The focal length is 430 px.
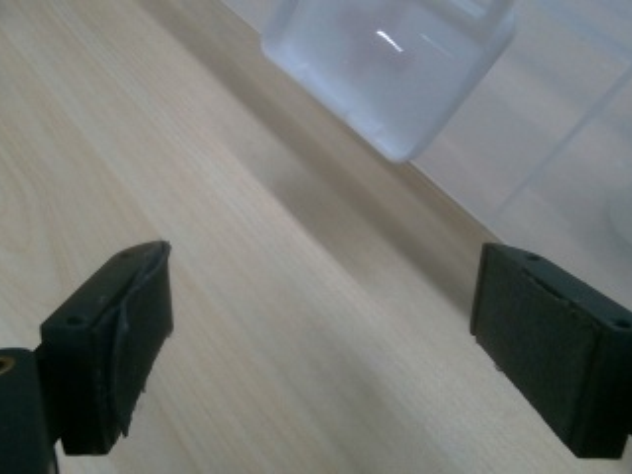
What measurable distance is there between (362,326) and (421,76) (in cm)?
8.8

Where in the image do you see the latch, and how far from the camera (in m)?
(388,68), 0.132 m

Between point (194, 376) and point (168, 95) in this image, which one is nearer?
point (194, 376)

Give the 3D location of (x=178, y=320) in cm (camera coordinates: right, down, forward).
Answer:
(-5.1, 3.1, 15.5)

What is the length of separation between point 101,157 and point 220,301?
0.086 m

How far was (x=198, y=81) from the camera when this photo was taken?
0.201m

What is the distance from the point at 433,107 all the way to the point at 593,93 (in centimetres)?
13.8

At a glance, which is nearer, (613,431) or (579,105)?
(613,431)

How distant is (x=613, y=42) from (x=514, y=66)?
5.6 centimetres

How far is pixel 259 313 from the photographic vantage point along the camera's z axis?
0.522 ft

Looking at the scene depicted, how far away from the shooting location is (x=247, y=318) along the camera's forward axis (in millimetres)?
158

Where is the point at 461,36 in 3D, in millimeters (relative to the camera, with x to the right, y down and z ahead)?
(38, -53, 115)

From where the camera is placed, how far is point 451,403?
0.152 m

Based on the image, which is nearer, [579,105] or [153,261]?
[153,261]

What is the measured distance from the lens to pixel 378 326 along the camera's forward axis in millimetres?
161

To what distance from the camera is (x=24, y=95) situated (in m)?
0.191

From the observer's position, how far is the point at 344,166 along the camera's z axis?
7.40 inches

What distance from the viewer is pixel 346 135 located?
0.639 feet
